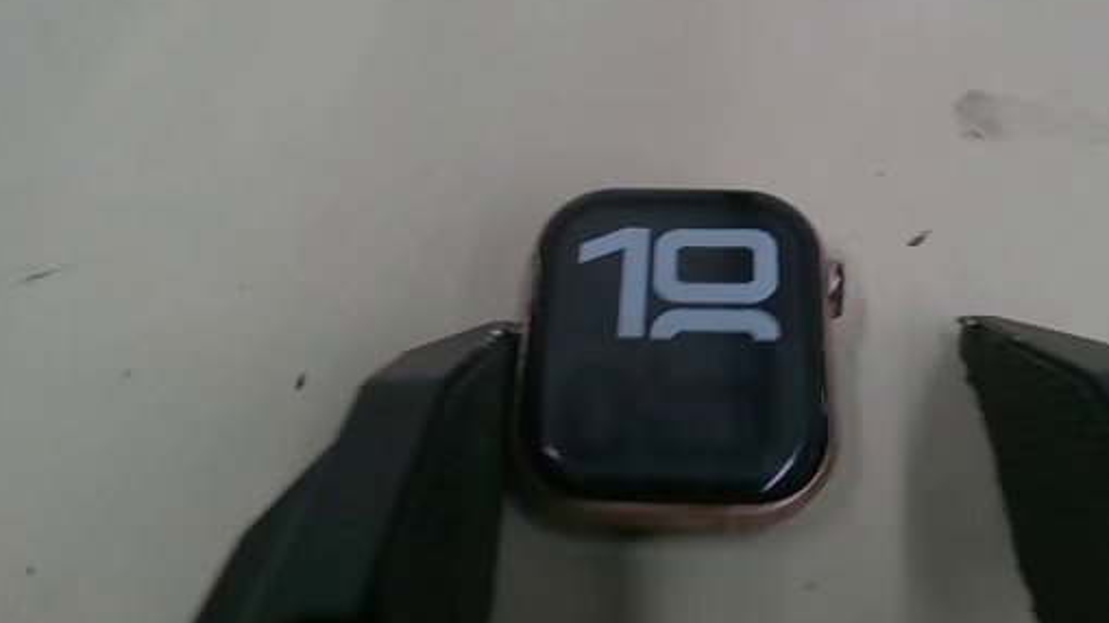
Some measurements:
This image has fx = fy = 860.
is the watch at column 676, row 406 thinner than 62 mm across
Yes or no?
yes

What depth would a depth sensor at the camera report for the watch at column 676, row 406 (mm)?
approx. 91 mm

